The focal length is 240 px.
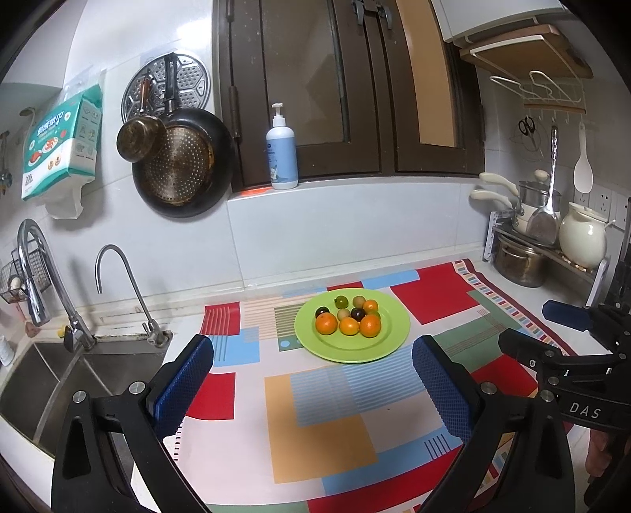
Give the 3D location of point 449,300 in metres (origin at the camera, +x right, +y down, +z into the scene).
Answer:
(0.314, 0.075, 0.491)

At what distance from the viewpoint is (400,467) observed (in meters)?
0.202

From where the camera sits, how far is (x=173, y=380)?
0.073 m

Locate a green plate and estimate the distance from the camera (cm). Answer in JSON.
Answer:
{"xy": [389, 339], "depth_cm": 39.5}

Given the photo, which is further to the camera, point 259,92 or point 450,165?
point 450,165

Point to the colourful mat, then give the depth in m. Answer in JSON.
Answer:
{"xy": [323, 426], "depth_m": 0.272}

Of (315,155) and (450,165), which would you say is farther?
(450,165)

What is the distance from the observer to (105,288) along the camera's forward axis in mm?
474

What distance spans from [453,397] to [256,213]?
0.476 meters

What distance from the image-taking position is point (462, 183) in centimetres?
53.6

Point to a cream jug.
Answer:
(582, 237)

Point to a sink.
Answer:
(47, 391)

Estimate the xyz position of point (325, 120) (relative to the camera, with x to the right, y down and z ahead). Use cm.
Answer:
(3.0, -34.9, 49.7)

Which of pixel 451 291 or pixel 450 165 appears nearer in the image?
pixel 451 291

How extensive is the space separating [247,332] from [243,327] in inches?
0.79

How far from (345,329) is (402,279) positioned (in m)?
0.239

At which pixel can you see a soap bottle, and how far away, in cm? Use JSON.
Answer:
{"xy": [282, 152], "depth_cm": 44.5}

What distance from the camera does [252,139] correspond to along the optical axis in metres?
0.474

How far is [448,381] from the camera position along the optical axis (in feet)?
0.238

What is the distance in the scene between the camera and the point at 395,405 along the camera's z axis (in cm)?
28.8

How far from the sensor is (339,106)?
484 mm
